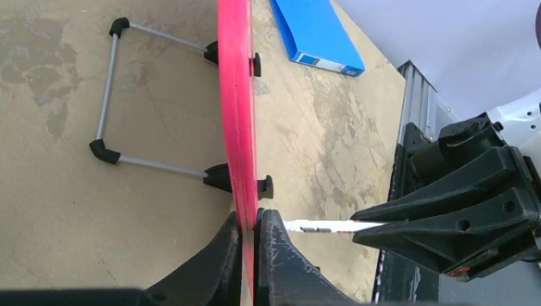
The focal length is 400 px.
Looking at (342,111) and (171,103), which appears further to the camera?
(342,111)

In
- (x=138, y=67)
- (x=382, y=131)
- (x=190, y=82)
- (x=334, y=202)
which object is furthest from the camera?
(x=382, y=131)

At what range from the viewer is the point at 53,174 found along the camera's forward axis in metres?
0.294

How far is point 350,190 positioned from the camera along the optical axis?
1.727 feet

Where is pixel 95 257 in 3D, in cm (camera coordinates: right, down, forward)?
(-12.6, 7.5, 28.9)

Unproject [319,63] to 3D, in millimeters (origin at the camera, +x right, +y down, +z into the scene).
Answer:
(73, -134, 596)

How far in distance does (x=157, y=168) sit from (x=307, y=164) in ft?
0.656

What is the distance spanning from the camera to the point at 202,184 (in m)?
0.377

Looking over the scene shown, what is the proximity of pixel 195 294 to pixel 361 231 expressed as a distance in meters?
0.249

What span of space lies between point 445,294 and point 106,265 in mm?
456

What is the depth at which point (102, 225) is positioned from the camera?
30.1cm

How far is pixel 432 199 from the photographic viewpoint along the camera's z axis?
296mm

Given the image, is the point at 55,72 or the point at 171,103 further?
the point at 171,103

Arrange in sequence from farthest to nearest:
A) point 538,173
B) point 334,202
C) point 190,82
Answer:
point 334,202, point 190,82, point 538,173

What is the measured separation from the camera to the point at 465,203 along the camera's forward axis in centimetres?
29.2

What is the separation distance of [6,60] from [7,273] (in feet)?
0.531

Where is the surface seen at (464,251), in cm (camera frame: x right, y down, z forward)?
(14.6, 7.4, 29.4)

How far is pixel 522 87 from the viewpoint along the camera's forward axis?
779mm

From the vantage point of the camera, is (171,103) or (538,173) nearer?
(538,173)

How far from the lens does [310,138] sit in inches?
20.40

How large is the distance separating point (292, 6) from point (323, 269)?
396 millimetres

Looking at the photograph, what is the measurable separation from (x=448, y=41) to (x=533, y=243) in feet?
1.990

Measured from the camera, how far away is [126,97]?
0.363 metres
